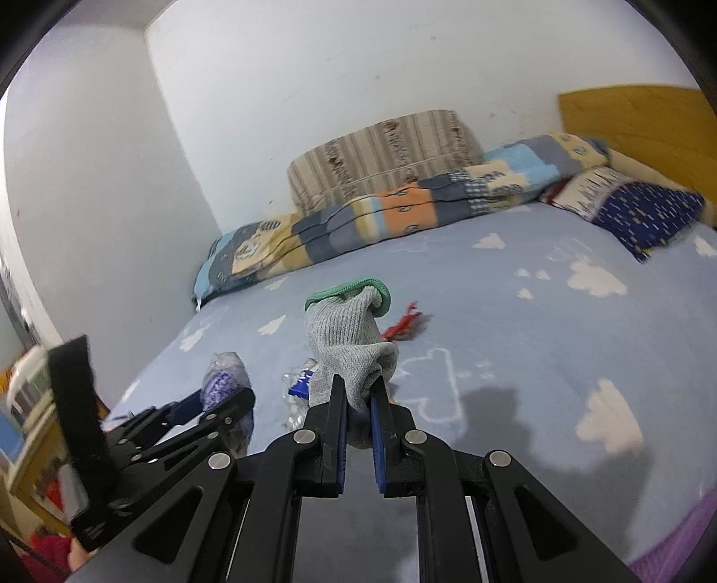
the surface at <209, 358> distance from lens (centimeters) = 65.0
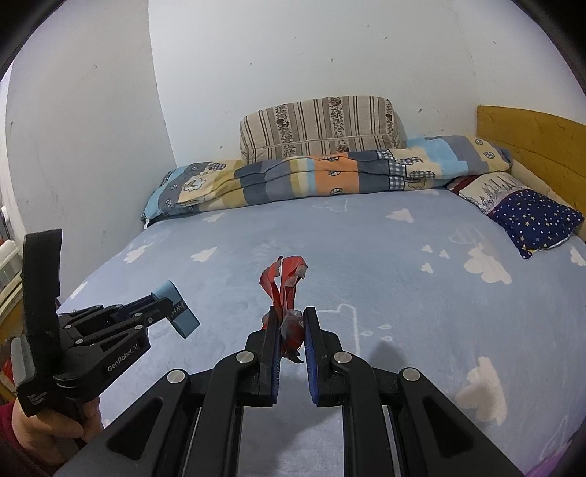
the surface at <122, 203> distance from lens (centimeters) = 87.7
